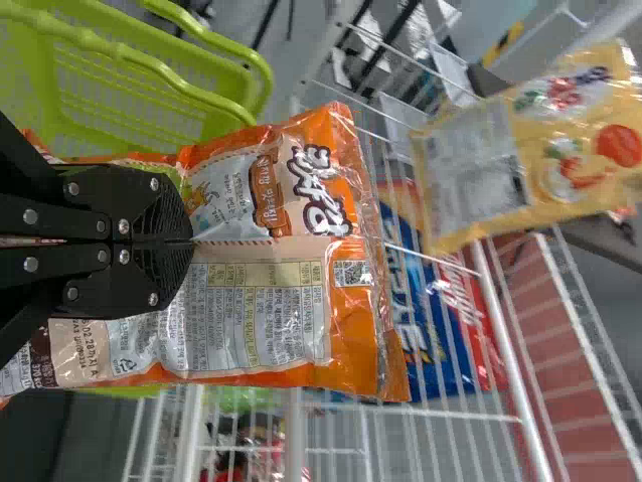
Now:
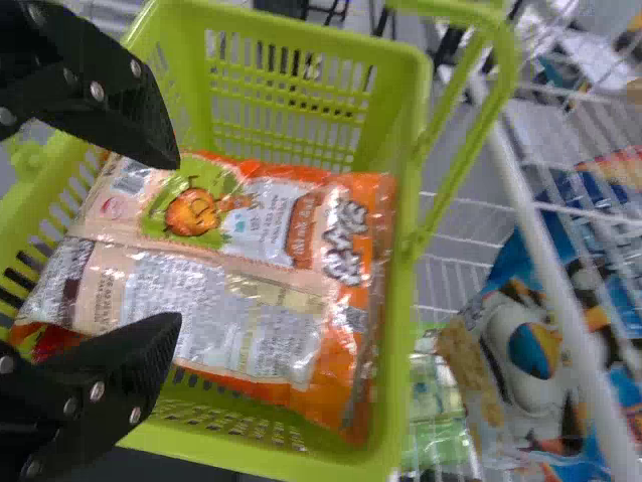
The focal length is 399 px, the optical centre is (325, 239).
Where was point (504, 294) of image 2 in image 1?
hidden
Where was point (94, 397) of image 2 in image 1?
on the gripper
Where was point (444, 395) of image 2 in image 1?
hidden
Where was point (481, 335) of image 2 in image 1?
hidden
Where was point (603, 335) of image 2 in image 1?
hidden
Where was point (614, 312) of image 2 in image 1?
hidden
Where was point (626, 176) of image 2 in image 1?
[392, 200]
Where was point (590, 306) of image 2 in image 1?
hidden
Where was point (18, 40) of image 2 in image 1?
on the gripper
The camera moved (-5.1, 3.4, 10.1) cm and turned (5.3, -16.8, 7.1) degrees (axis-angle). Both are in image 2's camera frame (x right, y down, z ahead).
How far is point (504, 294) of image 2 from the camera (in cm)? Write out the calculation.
Match in image 1: hidden, so can't triangulate
Estimated depth ≈ 41.5 cm
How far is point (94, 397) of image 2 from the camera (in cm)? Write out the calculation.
Match in image 1: it moves with the camera, so can't triangulate
Estimated depth ≈ 9.7 cm
